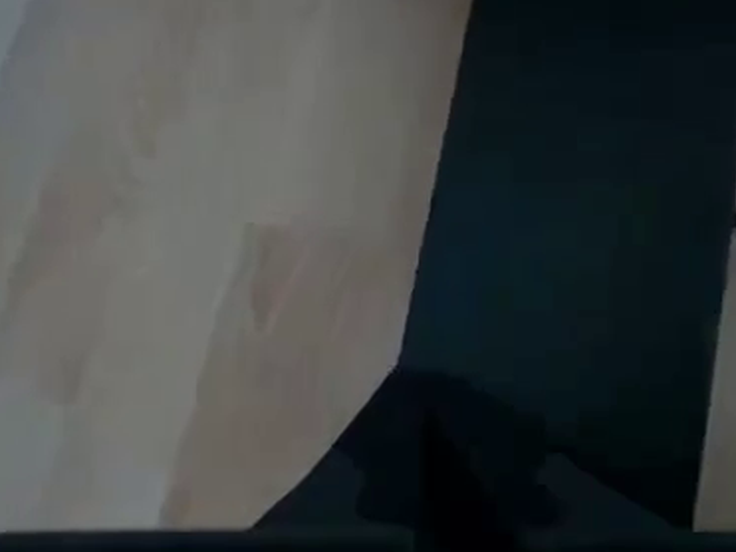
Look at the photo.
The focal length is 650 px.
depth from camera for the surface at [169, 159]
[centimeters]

21.7cm.

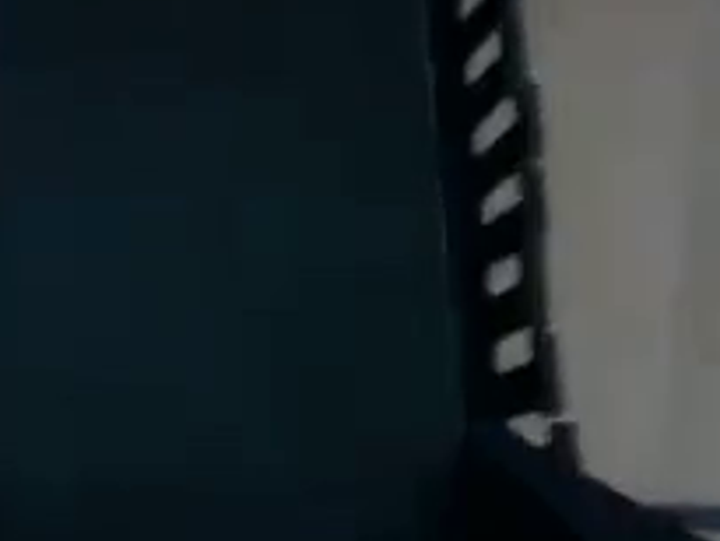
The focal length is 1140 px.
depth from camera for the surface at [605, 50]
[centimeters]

27.5cm.

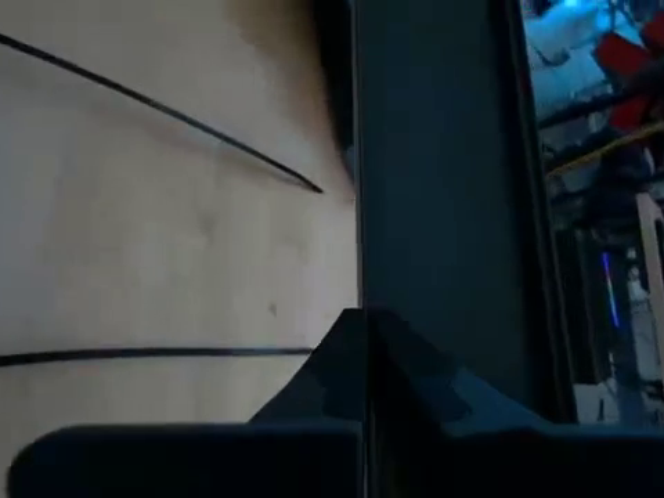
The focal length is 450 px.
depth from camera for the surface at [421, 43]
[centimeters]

13.3cm.

